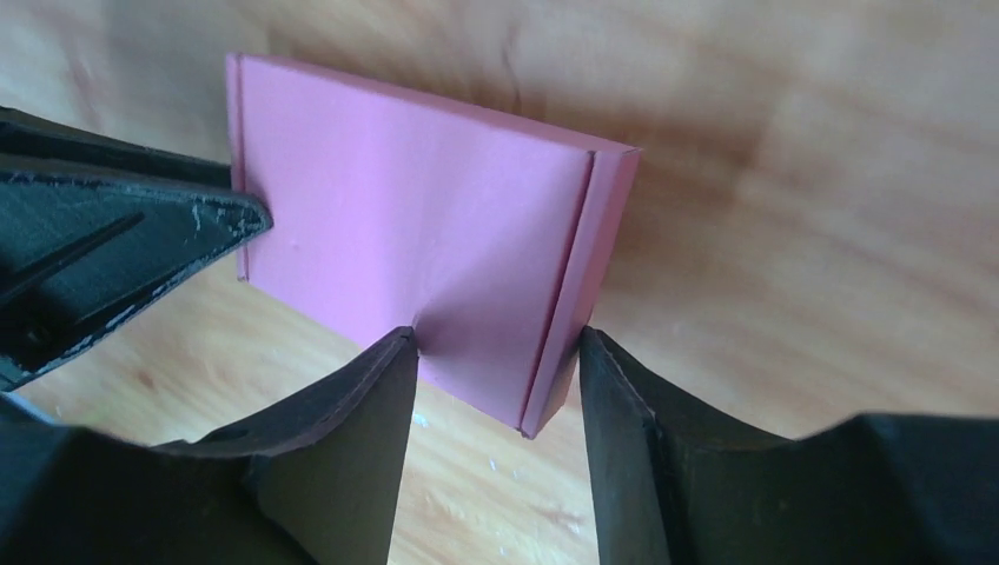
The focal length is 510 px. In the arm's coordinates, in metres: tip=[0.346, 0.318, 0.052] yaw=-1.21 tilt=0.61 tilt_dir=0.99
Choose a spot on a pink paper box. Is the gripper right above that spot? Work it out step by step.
Pink paper box: pixel (445, 203)
Spot straight below the gripper: (474, 340)
Offset right in the picture ≈ -0.003 m
Offset up in the picture ≈ 0.043 m
Picture right, in the arm's axes = (cos(yaw), sin(yaw)) = (cos(-1.21), sin(-1.21)) = (0.353, -0.936)
Picture up, in the arm's axes = (-sin(yaw), cos(yaw)) = (0.936, 0.353)
Move = offset right * picture right + offset up * picture up = -0.003 * (0.353, -0.936) + 0.043 * (0.936, 0.353) = (0.039, 0.018) m
Goal = tip + move = (0.346, 0.318) + (0.039, 0.018) = (0.385, 0.336) m
Distance to move = sqrt(0.039^2 + 0.018^2) = 0.043 m
Lined up (within 0.02 m)? 0.043 >= 0.02, so no
